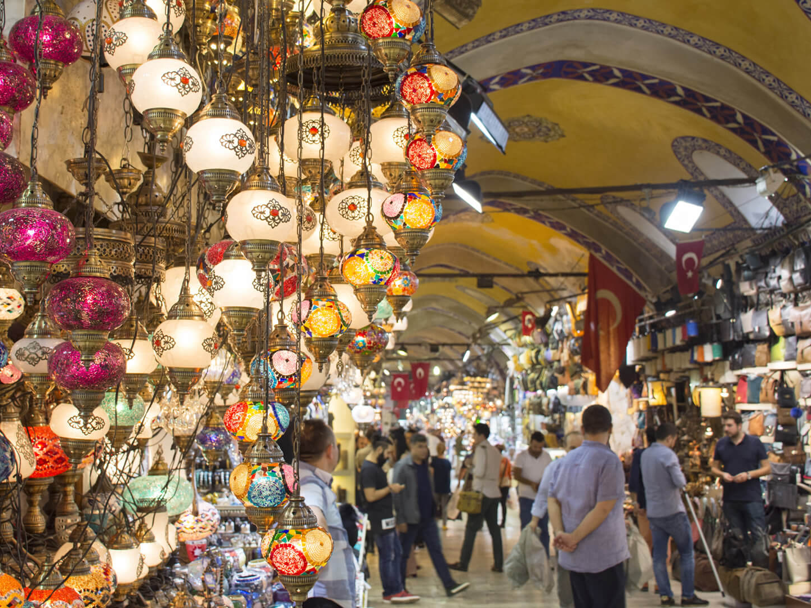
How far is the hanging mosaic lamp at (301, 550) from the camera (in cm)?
144.5
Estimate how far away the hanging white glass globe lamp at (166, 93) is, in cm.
144.2
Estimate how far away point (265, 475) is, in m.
1.510
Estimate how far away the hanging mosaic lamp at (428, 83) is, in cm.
181.9
